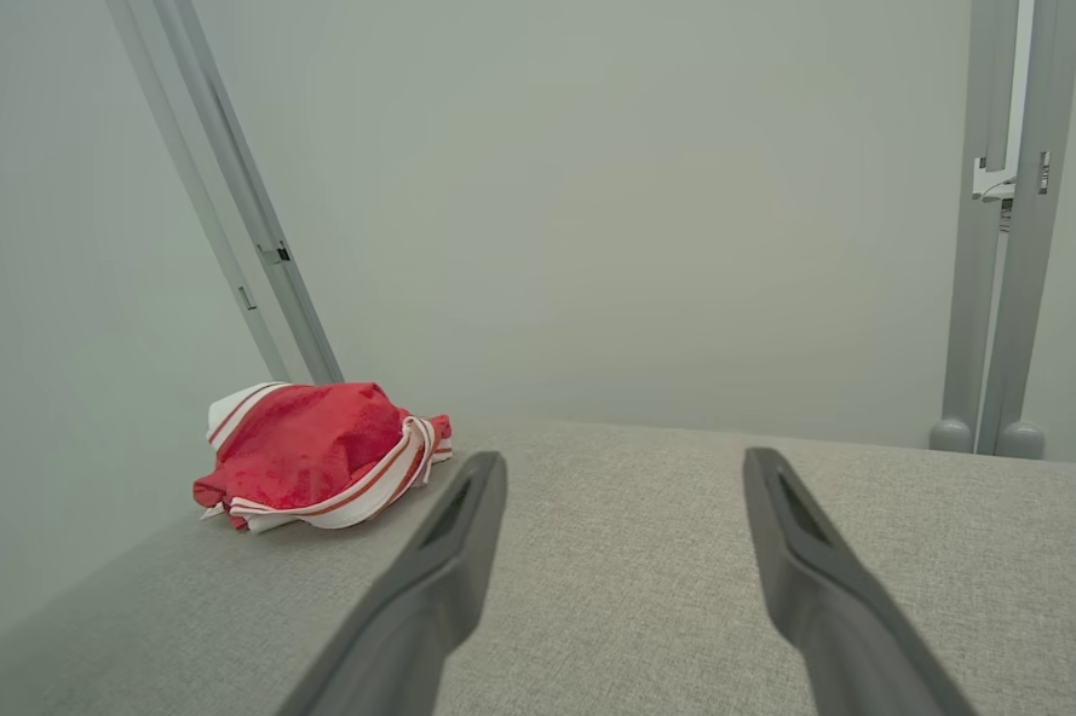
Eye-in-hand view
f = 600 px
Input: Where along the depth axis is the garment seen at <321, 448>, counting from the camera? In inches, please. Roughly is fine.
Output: 15 in
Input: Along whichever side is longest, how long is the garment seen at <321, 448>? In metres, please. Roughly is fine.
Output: 0.17 m
